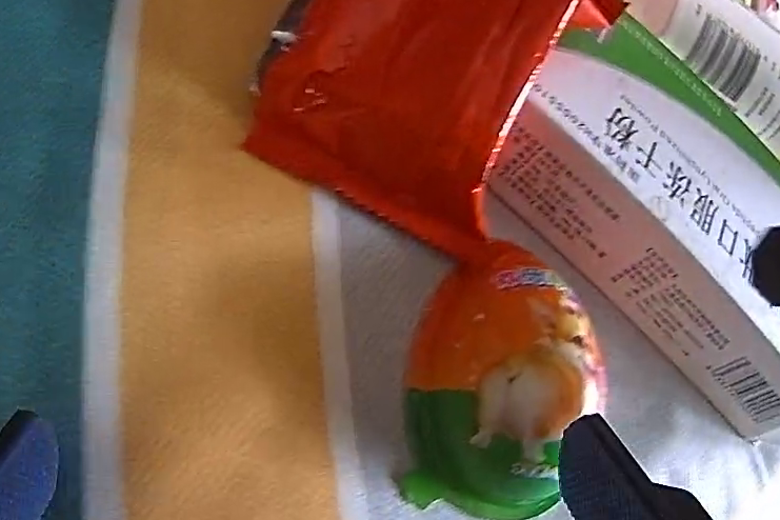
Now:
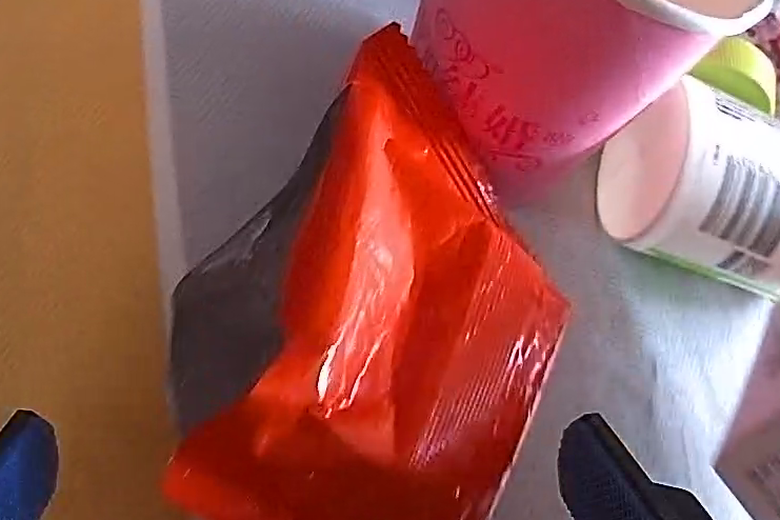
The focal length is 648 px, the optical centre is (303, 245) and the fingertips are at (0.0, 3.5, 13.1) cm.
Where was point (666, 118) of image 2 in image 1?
out of view
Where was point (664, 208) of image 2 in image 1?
[659, 36]
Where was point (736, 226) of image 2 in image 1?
[711, 67]
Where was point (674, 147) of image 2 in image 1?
out of view
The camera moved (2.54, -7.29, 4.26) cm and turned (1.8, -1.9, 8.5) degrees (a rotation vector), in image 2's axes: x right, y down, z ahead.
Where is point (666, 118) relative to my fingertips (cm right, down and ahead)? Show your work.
In image 1: out of view, so can't triangulate
Depth ≈ 14.1 cm
Right of the camera ≈ 9.1 cm
Down from the camera ≈ -3.2 cm
From the fingertips = (right, down, depth) - fingertips = (9.1, -3.2, 14.1) - (0.0, 3.5, 13.1) = (9.1, -6.7, 1.0) cm
Is that point where the fingertips would close? no
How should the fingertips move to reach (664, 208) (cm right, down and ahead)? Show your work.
In image 1: (659, 36)
Lens distortion: too large to triangulate
Depth ≈ 13.9 cm
Right of the camera ≈ 8.7 cm
Down from the camera ≈ -0.9 cm
From the fingertips = (right, down, depth) - fingertips = (8.7, -0.9, 13.9) - (0.0, 3.5, 13.1) = (8.7, -4.4, 0.8) cm
Is that point where the fingertips would close? no
